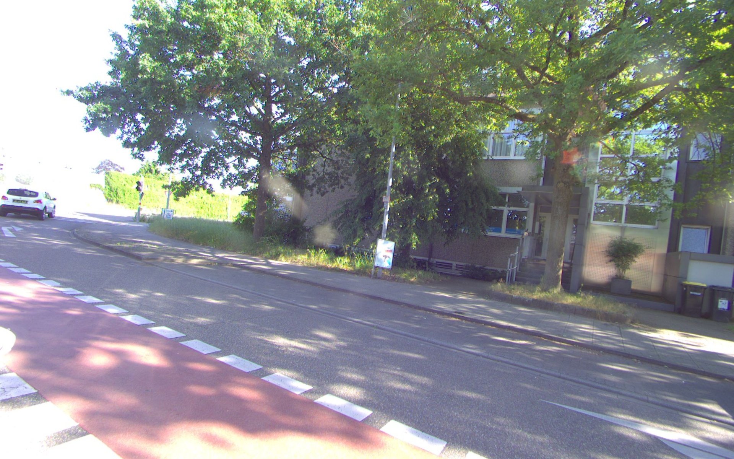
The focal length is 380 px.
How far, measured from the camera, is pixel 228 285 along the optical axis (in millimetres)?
8980

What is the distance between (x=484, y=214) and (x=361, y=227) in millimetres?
4847

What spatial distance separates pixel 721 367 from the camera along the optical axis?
6381 millimetres

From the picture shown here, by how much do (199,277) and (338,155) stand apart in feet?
39.2

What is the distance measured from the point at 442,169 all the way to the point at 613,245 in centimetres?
703

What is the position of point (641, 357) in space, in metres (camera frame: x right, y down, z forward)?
(4.69, 1.94, 6.47)

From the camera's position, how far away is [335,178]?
22.1m

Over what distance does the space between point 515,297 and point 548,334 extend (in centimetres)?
276

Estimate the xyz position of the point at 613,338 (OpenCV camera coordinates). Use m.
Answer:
(4.89, 1.89, 7.53)

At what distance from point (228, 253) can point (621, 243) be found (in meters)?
15.0

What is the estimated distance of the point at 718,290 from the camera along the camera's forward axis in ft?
38.1

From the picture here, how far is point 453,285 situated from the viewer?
13034 millimetres

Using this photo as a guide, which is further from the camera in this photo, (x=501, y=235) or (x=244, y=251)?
(x=501, y=235)

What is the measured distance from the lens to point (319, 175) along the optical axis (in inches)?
850

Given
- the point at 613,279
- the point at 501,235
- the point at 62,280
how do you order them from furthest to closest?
the point at 501,235
the point at 613,279
the point at 62,280

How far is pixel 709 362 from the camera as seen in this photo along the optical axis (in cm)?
656

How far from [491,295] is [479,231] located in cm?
504

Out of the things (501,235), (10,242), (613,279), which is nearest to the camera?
(10,242)

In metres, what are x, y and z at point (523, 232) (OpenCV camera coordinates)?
(7.61, -0.33, 18.52)

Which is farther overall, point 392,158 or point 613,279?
point 613,279

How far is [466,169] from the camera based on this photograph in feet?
46.4

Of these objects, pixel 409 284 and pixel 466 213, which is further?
pixel 466 213

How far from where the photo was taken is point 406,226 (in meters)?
14.1
